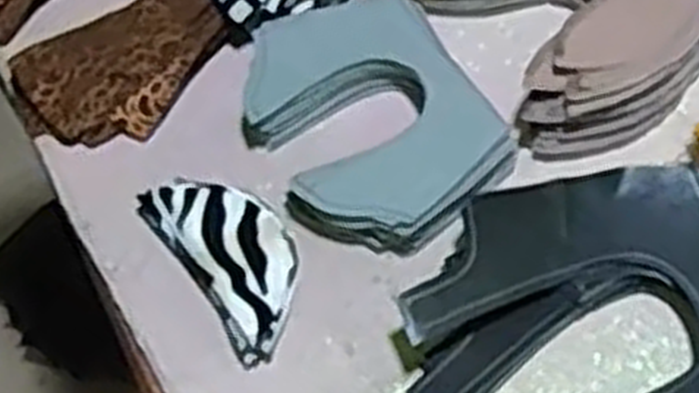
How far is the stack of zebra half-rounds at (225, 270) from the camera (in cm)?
61.4
